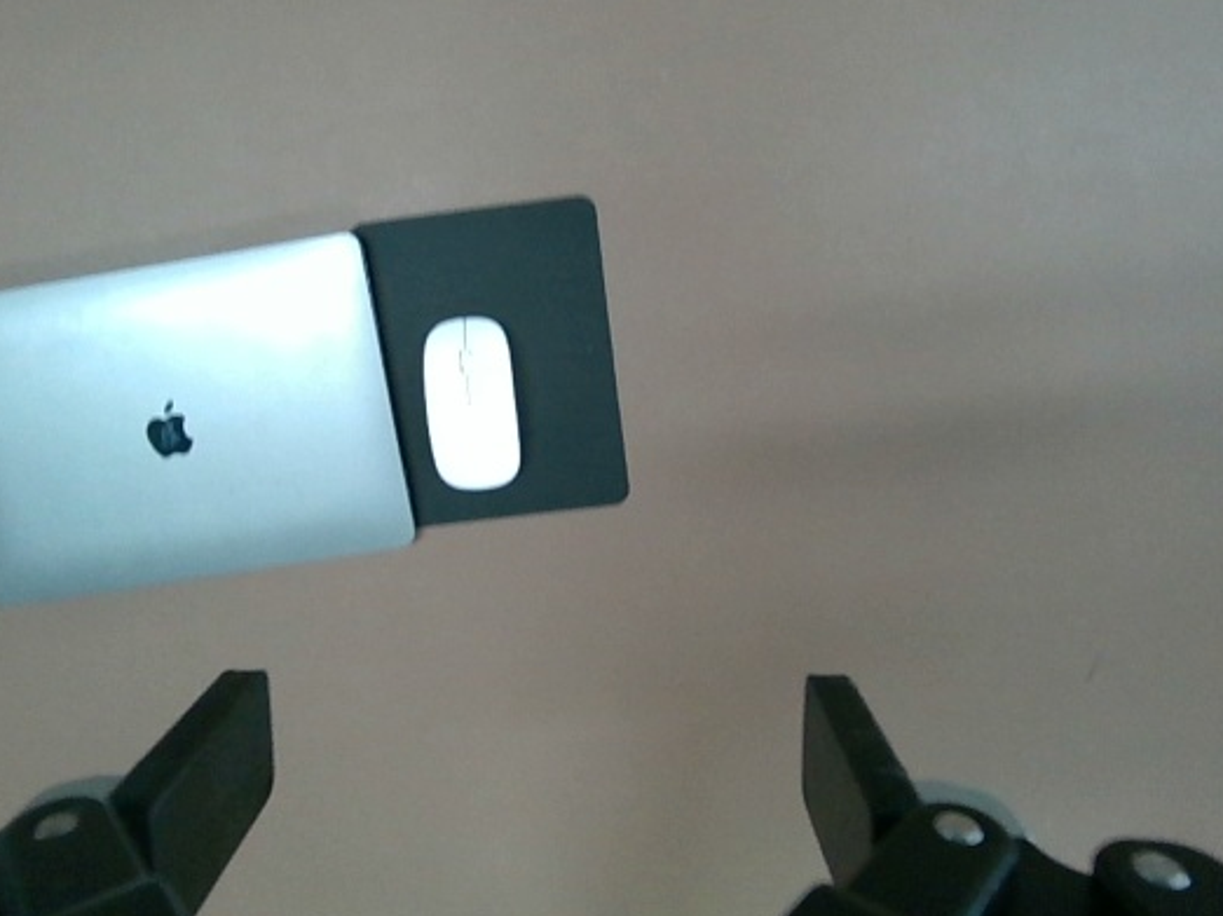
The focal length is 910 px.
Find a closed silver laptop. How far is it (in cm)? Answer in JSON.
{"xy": [176, 420], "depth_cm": 60.0}
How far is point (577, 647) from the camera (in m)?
0.628
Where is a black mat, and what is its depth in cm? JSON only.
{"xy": [563, 277], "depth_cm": 59.8}
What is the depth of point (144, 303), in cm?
59.1
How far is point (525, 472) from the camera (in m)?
0.613
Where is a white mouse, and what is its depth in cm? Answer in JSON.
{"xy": [467, 401], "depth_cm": 59.0}
